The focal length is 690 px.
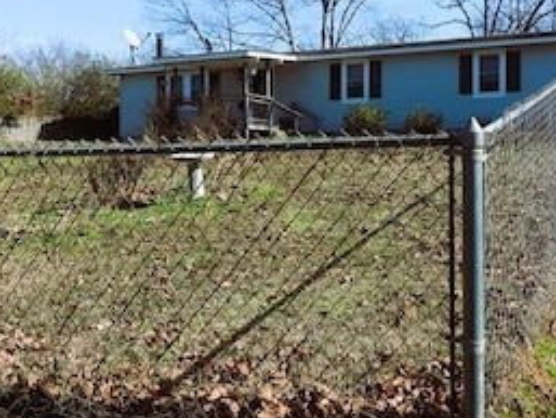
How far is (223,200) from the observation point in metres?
7.93

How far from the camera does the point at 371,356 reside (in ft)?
11.1

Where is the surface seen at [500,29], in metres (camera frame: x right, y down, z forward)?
(11.31, -9.11, 33.69)

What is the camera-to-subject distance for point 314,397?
2969 millimetres

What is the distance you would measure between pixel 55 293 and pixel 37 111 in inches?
870

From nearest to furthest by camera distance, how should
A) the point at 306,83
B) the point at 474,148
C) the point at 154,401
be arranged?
the point at 474,148 < the point at 154,401 < the point at 306,83

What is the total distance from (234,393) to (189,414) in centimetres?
21

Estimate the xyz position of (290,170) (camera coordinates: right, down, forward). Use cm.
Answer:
(21, -53, 936)

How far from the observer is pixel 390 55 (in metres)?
18.5

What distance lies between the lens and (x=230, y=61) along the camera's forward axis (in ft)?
68.5

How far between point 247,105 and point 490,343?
55.3 ft

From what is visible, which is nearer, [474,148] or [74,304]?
[474,148]

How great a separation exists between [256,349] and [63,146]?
1404mm

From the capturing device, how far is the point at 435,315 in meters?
4.00

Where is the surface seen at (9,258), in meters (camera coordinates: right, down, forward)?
(-2.28, 0.42, 6.40)

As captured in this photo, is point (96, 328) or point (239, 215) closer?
point (96, 328)

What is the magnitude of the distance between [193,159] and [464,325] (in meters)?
5.64

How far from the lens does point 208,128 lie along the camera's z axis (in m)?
17.9

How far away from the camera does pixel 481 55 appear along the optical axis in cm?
1718

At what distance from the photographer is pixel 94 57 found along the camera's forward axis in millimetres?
30974

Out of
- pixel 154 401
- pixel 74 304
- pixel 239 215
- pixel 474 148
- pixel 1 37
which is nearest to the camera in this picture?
pixel 474 148

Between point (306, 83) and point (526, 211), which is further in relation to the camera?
point (306, 83)

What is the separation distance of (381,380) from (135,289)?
2.51m
